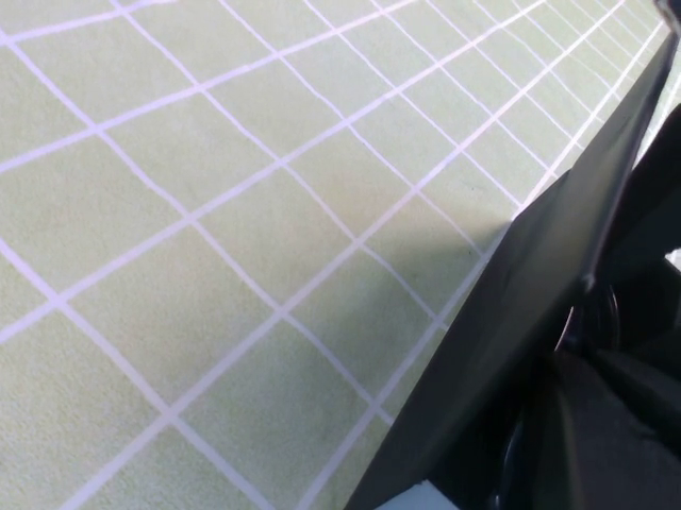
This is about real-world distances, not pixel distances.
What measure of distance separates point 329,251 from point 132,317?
0.235 ft

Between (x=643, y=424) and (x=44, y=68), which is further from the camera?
(x=44, y=68)

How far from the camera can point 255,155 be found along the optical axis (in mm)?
220

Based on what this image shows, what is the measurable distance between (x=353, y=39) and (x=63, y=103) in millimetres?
147

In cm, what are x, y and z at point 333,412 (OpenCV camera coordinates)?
(-0.1, 4.2, 17.8)

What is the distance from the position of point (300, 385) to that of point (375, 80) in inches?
6.30

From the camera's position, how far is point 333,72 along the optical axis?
27.2cm

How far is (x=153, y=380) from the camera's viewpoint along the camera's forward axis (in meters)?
0.16

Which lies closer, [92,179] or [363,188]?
[92,179]

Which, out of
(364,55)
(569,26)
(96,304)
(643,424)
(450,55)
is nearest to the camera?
(643,424)

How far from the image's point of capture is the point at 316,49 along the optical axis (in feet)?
0.90

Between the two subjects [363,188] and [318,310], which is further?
[363,188]

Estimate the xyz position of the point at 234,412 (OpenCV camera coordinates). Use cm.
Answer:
(-2.6, 3.8, 16.4)

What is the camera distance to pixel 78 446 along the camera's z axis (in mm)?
142

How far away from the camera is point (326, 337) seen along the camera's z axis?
0.19 metres

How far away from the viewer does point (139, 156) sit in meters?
0.20

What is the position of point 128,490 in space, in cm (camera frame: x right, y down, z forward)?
(-4.5, 5.0, 14.2)

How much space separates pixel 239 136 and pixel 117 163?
0.153 ft

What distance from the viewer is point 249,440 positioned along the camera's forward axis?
0.16 metres

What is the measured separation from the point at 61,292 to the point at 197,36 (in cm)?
12.4

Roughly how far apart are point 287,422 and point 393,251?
0.08m

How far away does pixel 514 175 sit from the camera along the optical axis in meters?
0.30

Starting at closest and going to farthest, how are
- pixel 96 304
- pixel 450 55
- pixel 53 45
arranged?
pixel 96 304
pixel 53 45
pixel 450 55
